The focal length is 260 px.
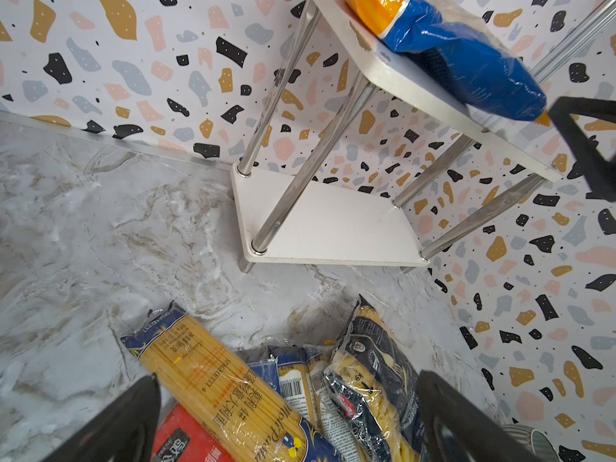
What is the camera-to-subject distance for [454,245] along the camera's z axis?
0.808 meters

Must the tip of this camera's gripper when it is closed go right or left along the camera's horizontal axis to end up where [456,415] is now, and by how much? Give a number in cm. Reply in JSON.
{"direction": "right", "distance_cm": 4.9}

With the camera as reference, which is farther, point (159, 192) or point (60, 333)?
point (159, 192)

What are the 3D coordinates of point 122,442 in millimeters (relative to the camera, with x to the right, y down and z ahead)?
(-52, 55, 66)

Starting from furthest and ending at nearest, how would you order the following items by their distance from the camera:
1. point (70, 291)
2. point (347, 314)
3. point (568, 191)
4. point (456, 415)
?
1. point (568, 191)
2. point (347, 314)
3. point (70, 291)
4. point (456, 415)

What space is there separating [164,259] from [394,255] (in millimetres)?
479

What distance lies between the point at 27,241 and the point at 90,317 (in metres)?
0.123

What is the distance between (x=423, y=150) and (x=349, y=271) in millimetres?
436

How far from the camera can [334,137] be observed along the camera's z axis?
27.2 cm

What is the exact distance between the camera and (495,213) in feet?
1.828

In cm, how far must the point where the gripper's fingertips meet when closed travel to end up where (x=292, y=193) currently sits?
26.0

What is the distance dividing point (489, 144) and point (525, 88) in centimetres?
6.8

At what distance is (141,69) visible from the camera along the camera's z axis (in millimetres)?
417

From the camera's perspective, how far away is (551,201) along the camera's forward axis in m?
0.657

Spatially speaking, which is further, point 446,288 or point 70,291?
point 446,288

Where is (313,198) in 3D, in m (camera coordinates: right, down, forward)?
(0.010, -0.064, 0.566)

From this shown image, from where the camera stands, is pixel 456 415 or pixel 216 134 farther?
pixel 216 134

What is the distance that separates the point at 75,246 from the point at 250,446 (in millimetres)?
327

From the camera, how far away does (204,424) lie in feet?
0.876

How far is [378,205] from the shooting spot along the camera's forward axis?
705mm

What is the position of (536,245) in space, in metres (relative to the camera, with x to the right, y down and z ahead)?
(0.550, 0.034, 0.667)

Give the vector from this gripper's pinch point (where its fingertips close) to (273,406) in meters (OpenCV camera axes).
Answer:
(-0.035, 0.144, 0.213)

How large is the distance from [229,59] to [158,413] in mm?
503

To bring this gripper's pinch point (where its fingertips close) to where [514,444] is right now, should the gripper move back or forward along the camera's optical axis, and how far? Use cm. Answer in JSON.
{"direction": "back", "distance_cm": 2.8}

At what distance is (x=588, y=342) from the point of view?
58.6 centimetres

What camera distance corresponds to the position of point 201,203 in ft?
1.578

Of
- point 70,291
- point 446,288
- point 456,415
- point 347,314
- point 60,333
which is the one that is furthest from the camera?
point 446,288
